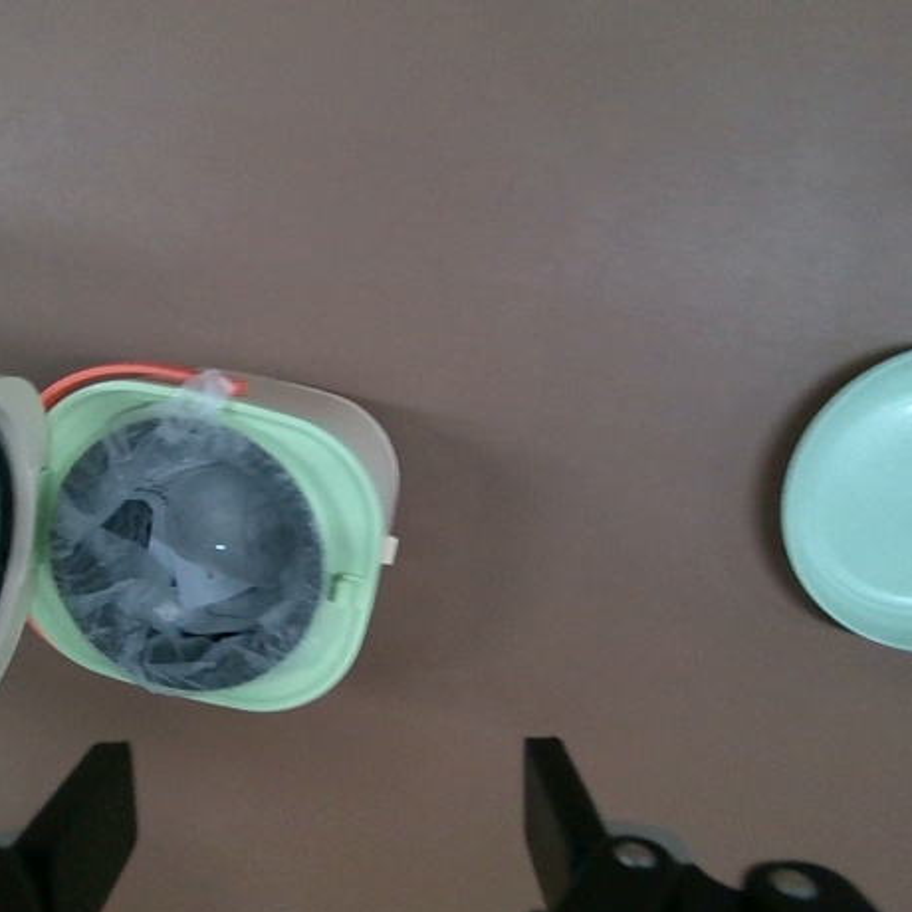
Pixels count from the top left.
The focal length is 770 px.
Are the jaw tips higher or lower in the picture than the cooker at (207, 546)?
lower
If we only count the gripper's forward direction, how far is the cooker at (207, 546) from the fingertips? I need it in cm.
20.6
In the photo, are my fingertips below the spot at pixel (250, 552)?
yes
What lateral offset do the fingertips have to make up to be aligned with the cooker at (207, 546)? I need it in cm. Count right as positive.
-7.5
